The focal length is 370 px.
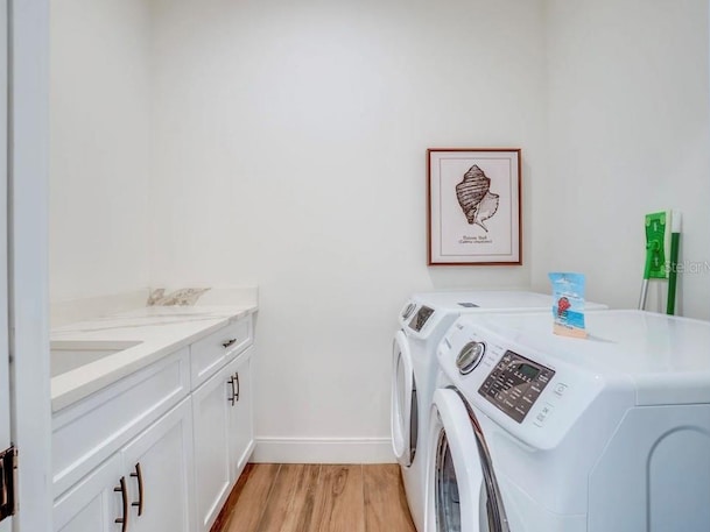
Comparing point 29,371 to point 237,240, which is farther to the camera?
point 237,240

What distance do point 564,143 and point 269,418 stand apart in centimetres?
219

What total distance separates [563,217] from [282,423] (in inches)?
75.3

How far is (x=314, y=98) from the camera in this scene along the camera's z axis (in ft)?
6.91

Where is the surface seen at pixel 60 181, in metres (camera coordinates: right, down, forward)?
(-1.18, -0.34, 1.51)

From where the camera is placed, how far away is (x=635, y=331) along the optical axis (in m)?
0.93

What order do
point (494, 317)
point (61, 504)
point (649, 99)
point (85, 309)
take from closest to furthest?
point (61, 504) < point (494, 317) < point (649, 99) < point (85, 309)

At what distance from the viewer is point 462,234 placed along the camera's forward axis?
208 centimetres

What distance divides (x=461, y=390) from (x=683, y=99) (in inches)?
49.9

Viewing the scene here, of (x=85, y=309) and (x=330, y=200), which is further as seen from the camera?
(x=330, y=200)

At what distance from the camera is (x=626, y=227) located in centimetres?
152

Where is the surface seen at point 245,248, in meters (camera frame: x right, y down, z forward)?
(-0.61, -0.10, 2.10)

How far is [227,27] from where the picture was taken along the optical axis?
2.10 metres

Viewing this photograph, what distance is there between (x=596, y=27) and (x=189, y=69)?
207cm

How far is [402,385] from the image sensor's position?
65.4 inches

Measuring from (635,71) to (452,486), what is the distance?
1653 millimetres

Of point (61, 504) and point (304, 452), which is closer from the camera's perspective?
point (61, 504)

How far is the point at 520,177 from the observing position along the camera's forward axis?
2085 millimetres

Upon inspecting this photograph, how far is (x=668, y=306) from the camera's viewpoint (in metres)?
1.23

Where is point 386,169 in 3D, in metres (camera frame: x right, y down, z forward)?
(0.18, -0.55, 2.11)

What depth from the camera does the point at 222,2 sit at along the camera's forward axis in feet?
6.88

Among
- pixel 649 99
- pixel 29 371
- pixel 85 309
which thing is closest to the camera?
pixel 29 371

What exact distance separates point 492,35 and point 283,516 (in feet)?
8.80
